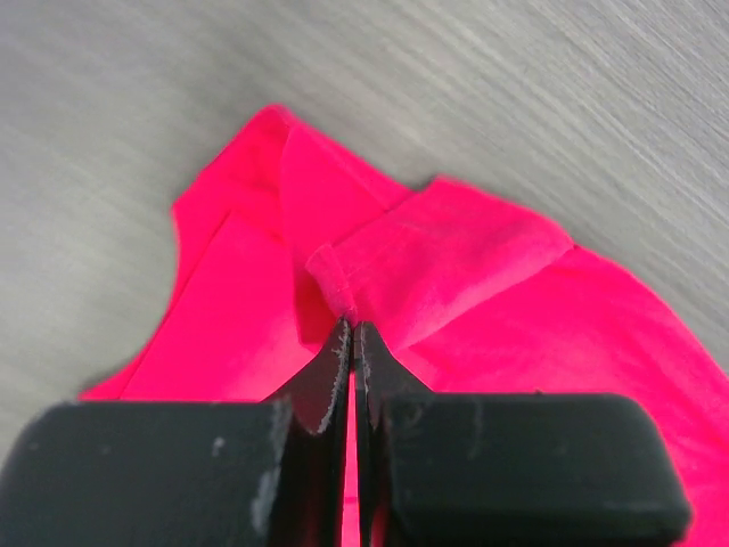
Q1. Can you tell me which is farther away, the surface at x=42, y=148 or the surface at x=477, y=90?
A1. surface at x=477, y=90

Q2. which of the surface at x=163, y=422 and the surface at x=499, y=180 does the camera see from farther away
A2. surface at x=499, y=180

Q3. Compute the depth of the surface at x=539, y=185 in camera coordinates. Measure in inches. Number only.
A3. 12.4

Q4. Which one is closer to the lens, the surface at x=448, y=253 or the surface at x=314, y=466, in this image?
A4. surface at x=314, y=466

